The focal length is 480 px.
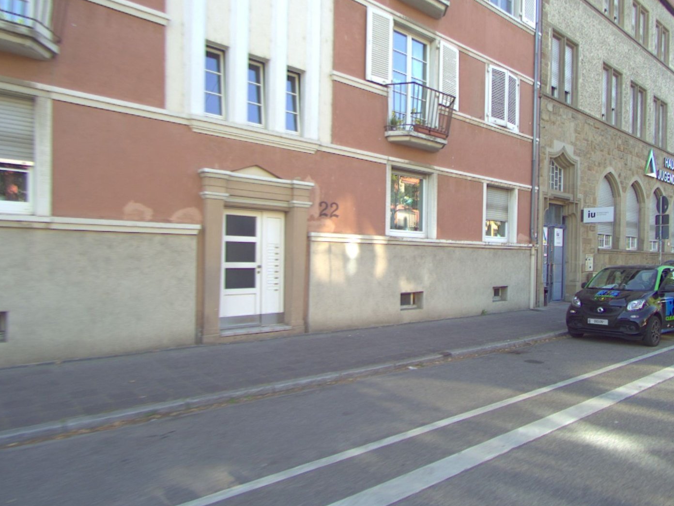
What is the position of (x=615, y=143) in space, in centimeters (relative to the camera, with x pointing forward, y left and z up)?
(1792, -1056, 398)

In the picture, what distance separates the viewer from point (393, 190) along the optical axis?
1156cm

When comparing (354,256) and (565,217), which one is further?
(565,217)

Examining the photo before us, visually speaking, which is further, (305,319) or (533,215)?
(533,215)

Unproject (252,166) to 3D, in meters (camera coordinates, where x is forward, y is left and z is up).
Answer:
(8.61, 1.49, 1.46)

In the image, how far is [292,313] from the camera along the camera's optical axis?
9011 millimetres

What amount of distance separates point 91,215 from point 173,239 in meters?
1.18

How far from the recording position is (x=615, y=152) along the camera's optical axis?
17921 mm

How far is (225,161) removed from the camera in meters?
8.19

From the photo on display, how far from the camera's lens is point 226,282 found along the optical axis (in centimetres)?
963

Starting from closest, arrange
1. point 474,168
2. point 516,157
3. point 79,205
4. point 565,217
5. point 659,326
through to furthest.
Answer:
point 79,205, point 659,326, point 474,168, point 516,157, point 565,217

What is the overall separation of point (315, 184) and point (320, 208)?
450 millimetres

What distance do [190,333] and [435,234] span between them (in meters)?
6.25

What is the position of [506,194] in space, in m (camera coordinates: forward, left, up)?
(13.71, -4.89, 1.63)

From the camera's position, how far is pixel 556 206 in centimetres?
1601

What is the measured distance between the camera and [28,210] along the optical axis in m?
6.68

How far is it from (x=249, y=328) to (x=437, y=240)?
5218mm

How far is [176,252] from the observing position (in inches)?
302

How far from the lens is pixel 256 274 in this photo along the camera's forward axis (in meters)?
8.74

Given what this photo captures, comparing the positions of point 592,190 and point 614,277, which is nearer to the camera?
point 614,277

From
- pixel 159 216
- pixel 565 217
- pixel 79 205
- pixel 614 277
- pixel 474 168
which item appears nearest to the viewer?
pixel 79 205

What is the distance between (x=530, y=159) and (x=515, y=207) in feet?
5.22

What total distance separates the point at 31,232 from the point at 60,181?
759 millimetres
